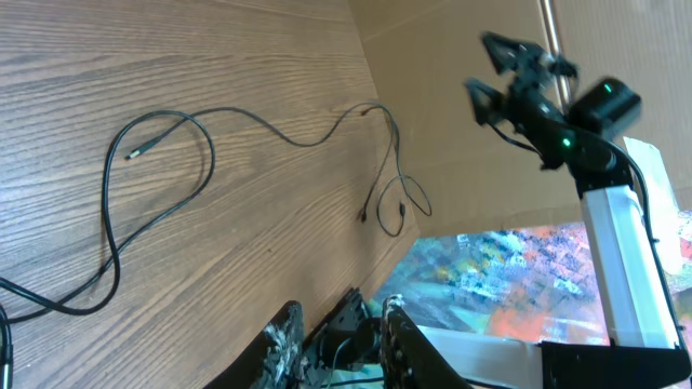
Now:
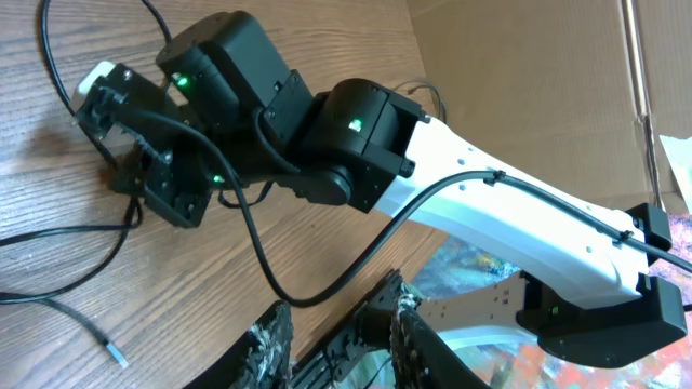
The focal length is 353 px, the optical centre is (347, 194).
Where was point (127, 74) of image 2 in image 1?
moved
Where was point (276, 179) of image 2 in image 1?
moved
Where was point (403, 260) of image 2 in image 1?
[363, 279]
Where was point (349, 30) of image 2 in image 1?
[301, 55]
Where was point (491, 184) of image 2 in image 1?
moved
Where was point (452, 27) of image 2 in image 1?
[400, 51]
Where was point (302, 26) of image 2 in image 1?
[253, 52]
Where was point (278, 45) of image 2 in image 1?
[228, 72]
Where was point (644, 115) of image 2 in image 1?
hidden
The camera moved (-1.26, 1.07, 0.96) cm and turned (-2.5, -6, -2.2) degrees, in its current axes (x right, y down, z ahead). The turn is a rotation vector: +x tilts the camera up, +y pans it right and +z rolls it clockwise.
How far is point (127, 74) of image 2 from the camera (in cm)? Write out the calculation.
Match in image 1: it moved, so can't triangulate
Depth by eye: about 26.5 cm
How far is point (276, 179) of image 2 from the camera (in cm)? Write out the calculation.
Match in image 1: it moved, so can't triangulate
Depth by eye: about 26.4 cm
